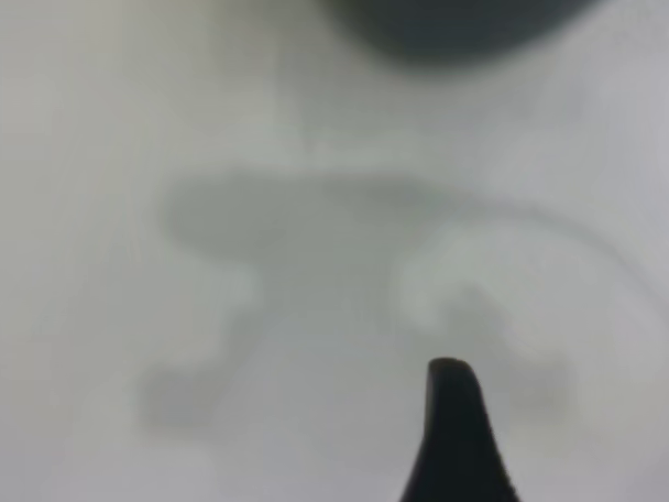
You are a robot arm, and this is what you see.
The estimated depth of pixel (441,206) from the camera is 25.7 cm.
Pixel (405,484) lies at roughly 26.8 cm from the camera.
Pixel (237,406) appears at a camera distance of 26.2 cm.
As the crow flies, pixel (664,82) to pixel (237,406) is 20.3 cm.
